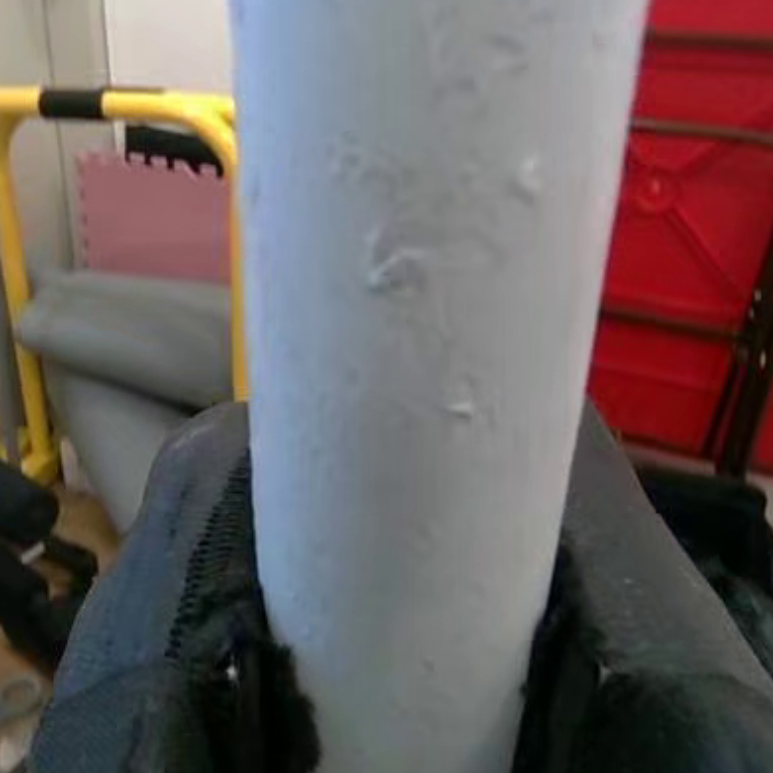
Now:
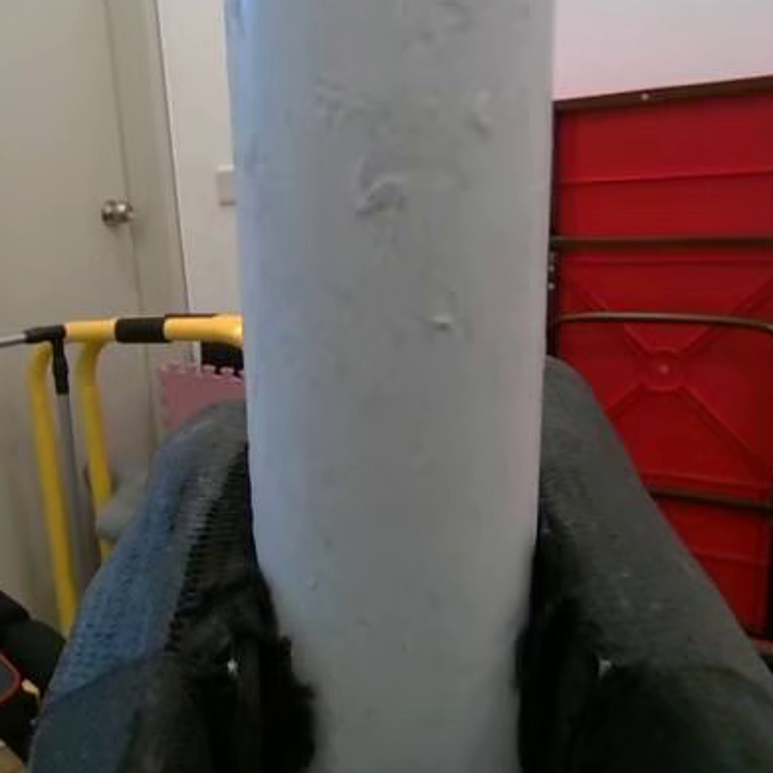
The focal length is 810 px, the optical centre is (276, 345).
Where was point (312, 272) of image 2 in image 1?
moved
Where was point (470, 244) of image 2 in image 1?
moved
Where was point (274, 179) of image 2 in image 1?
moved
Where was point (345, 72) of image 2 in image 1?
moved
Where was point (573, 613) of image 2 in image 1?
on the gripper
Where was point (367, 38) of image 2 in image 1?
moved
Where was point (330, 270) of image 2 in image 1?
moved
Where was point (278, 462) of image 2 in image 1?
moved
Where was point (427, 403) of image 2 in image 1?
moved
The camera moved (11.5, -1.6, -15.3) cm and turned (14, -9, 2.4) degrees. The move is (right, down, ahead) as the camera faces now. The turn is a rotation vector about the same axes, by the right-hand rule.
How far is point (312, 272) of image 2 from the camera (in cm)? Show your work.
In image 1: it moved, so can't triangulate
Depth by eye ≈ 5.8 cm
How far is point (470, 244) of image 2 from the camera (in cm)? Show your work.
In image 1: it moved, so can't triangulate
Depth by eye ≈ 5.7 cm
